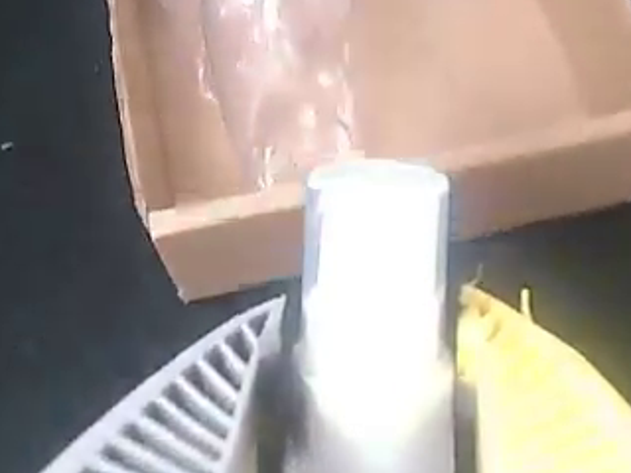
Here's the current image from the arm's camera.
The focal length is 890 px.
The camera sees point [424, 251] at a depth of 116 millimeters.
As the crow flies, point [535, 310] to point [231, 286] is 100 millimeters.
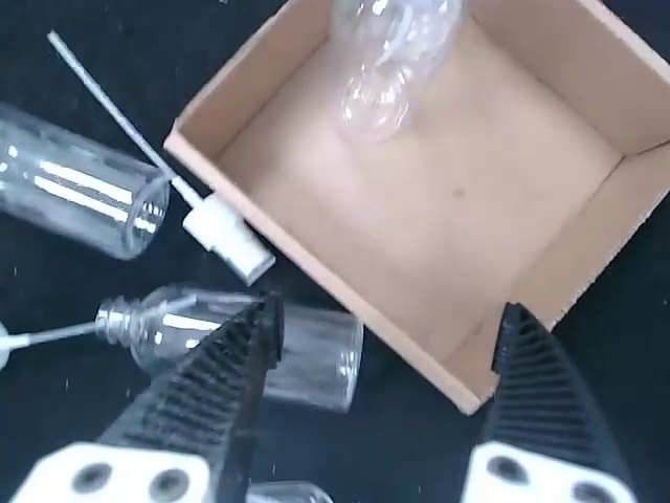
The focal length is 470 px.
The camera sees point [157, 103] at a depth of 225 millimeters.
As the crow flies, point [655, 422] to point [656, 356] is 31 millimeters.
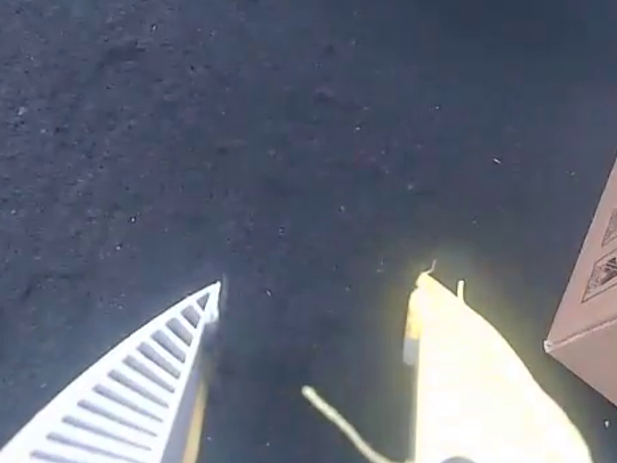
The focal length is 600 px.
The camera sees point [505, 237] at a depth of 248 millimeters.
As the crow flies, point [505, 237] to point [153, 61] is 158 millimeters.
